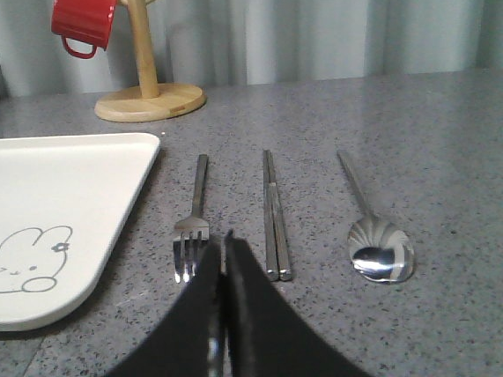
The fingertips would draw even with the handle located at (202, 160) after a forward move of 0.283 m.
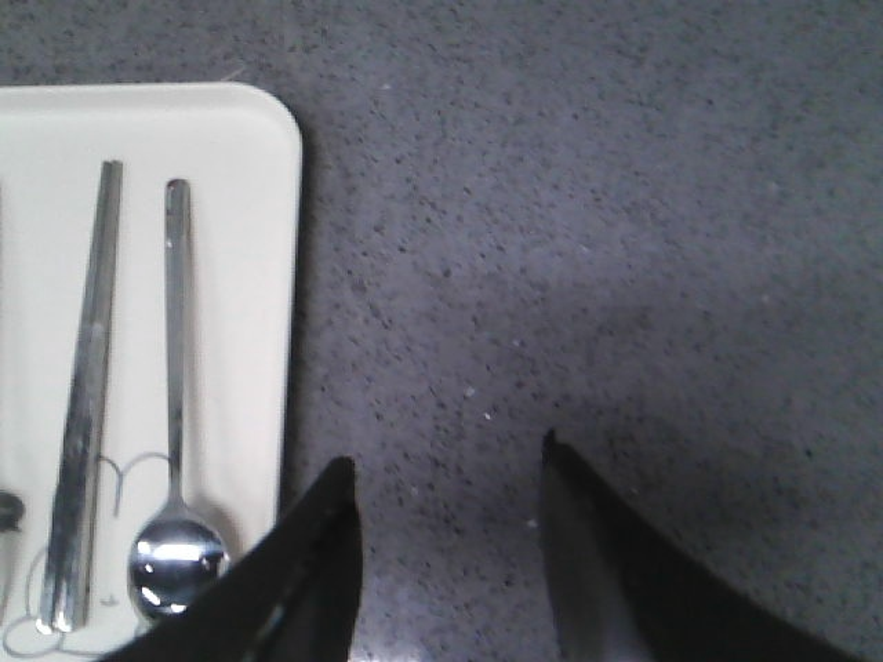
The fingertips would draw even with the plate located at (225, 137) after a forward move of 0.207 m.
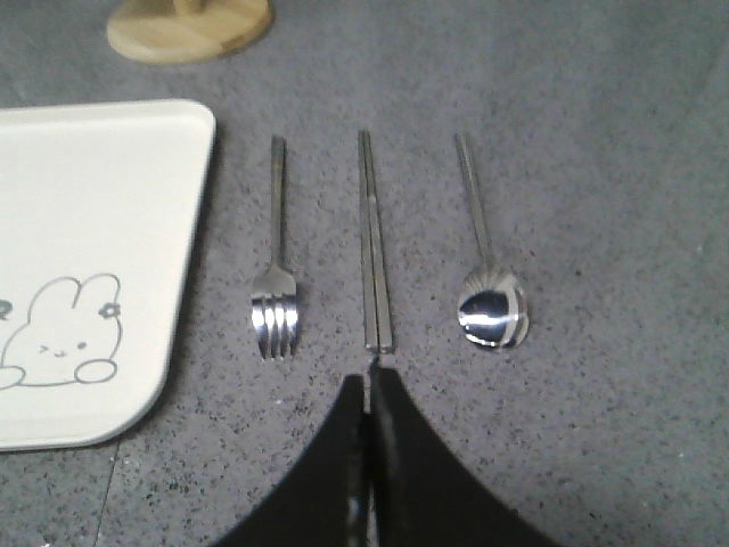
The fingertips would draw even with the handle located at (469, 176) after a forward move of 0.262 m.
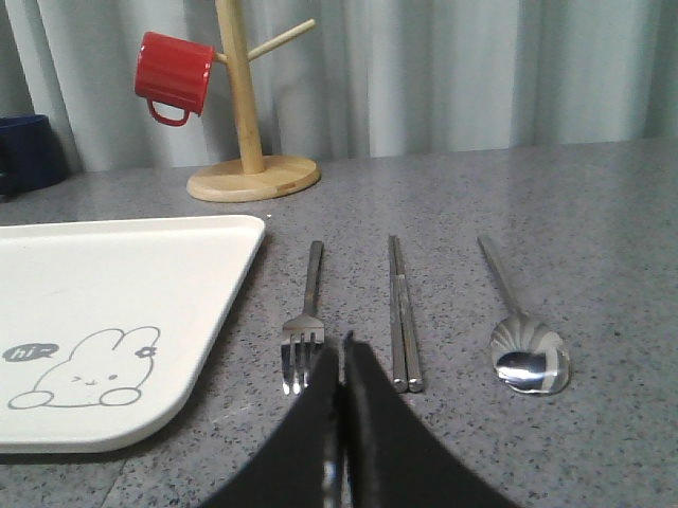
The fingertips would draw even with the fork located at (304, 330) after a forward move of 0.150 m.
